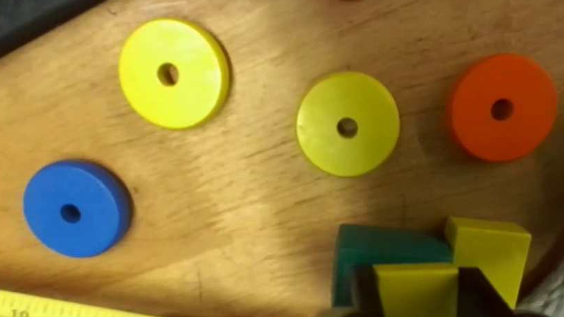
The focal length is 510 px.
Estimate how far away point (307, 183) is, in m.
0.195
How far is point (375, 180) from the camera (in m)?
0.193
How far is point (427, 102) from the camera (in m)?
0.183
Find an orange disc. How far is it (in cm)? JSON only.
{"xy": [504, 100], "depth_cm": 17.4}
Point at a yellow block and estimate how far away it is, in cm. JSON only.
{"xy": [488, 242], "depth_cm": 17.9}
